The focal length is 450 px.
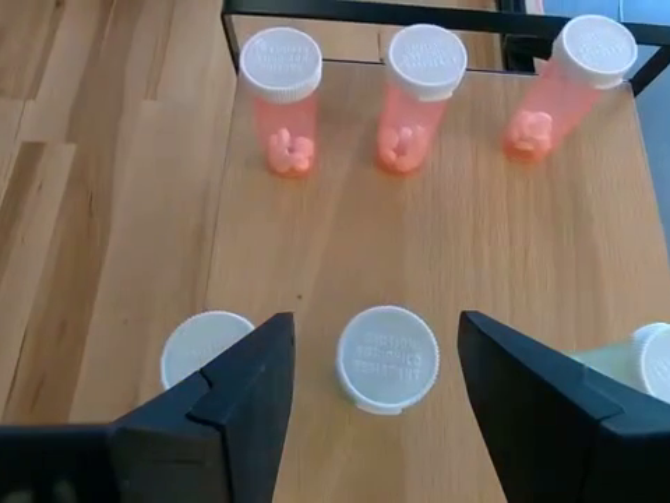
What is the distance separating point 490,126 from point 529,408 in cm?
16.9

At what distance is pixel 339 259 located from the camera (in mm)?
190

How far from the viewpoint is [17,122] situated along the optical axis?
0.375 meters

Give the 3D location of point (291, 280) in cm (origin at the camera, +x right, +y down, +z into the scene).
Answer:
(-1.8, 1.2, 18.5)

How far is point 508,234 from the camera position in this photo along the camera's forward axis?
0.644 ft

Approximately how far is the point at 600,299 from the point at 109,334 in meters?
0.304

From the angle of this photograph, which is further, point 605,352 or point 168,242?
point 168,242

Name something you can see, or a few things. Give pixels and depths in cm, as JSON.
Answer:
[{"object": "shelf", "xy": [444, 252], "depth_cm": 19.3}, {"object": "medicine bottles", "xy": [281, 105], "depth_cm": 15.2}]

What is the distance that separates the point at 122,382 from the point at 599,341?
28.9 cm

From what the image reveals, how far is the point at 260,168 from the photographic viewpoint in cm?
20.2

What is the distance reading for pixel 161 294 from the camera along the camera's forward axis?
13.05 inches

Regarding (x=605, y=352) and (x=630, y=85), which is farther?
(x=630, y=85)

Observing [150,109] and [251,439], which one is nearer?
[251,439]

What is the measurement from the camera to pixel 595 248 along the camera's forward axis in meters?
0.195

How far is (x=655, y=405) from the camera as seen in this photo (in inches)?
2.48

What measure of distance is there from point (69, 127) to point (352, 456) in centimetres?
35.6

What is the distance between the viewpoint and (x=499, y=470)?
0.087 meters

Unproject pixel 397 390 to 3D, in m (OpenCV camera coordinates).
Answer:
(0.015, 0.035, 0.112)
